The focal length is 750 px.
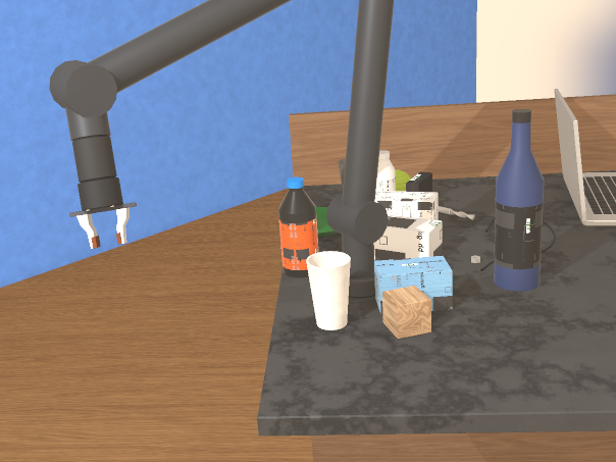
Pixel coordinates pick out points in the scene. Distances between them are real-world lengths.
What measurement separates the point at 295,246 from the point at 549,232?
1.750 ft

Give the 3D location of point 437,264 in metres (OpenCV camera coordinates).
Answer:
(0.210, 0.055, 1.243)

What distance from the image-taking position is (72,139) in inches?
40.32

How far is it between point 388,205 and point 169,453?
134.7cm

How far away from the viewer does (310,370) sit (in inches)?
42.84

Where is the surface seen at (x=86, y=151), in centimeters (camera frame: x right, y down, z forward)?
(-30.5, -10.9, 101.6)

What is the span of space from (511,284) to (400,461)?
3.835 feet

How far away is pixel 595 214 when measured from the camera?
5.185ft

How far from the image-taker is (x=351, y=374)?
3.518 ft

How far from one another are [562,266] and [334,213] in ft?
1.413

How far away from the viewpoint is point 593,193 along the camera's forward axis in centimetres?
170.8

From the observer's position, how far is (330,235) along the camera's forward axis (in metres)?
1.594

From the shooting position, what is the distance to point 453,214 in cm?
166.7

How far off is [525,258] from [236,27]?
60.7 centimetres

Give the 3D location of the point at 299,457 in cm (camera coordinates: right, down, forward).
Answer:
(-2.8, 72.0, 241.2)

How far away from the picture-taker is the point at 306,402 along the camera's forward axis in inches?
39.90

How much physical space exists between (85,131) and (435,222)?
695mm

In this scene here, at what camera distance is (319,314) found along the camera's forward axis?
1195mm
